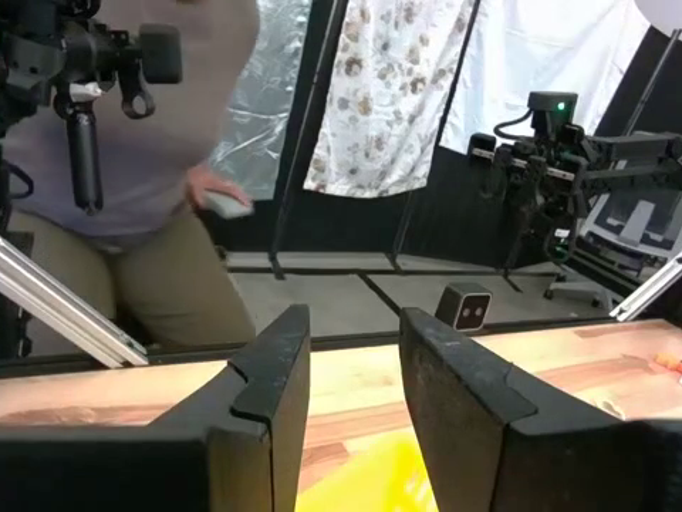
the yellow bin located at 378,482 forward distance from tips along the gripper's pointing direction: 121 millimetres
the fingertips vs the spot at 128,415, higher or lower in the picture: Higher
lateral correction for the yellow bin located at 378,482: Right
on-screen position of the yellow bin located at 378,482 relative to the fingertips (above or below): Below
